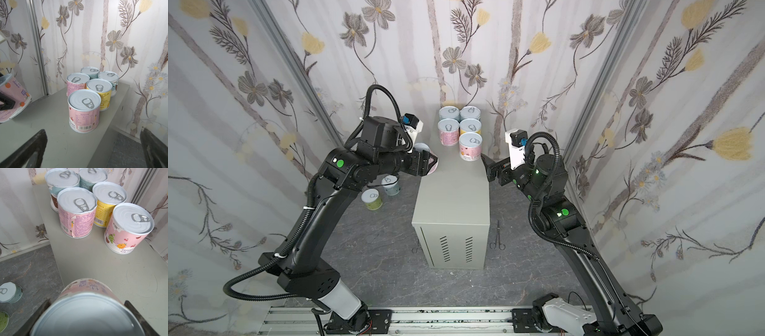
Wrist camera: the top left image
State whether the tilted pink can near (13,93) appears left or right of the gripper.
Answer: Going by the photo, left.
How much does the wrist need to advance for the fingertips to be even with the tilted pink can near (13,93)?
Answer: That'd be 9.7 centimetres.
